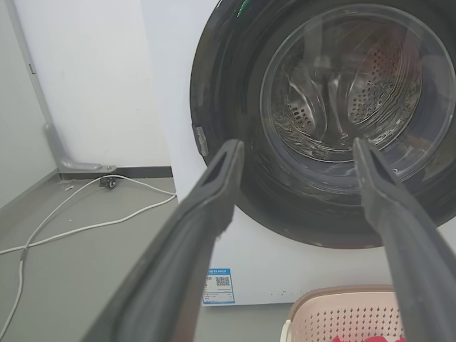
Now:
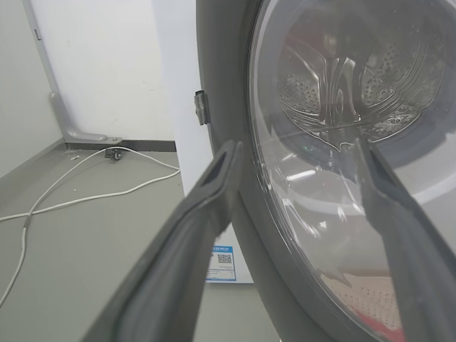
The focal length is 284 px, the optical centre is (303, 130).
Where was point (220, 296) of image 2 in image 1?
[219, 319]
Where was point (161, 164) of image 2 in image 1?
[157, 191]
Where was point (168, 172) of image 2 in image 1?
[164, 198]
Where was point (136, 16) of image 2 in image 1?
[129, 47]
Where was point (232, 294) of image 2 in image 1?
[231, 316]
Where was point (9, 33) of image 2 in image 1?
[4, 69]
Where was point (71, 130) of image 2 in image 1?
[65, 161]
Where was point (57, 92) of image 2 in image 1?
[51, 123]
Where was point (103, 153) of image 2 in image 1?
[98, 182]
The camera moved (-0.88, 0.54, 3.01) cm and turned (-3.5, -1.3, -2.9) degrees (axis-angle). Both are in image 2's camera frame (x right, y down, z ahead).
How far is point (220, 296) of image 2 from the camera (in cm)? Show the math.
Same point in image 1: (219, 319)
Lens distortion: small
Without the rotation = (219, 319) rotated by (3.5, 1.3, 2.9) degrees = (220, 290)
Disparity in y = 290 - 296 = -6 px, too small to triangulate
Depth by eye ≈ 61.7 cm
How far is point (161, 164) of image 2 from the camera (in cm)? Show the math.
Same point in image 1: (157, 191)
Lens distortion: small
Without the rotation = (157, 191) rotated by (3.5, 1.3, 2.9) degrees = (164, 165)
Disparity in x = 164 - 161 = 3 px, too small to triangulate
Depth by eye ≈ 106.5 cm
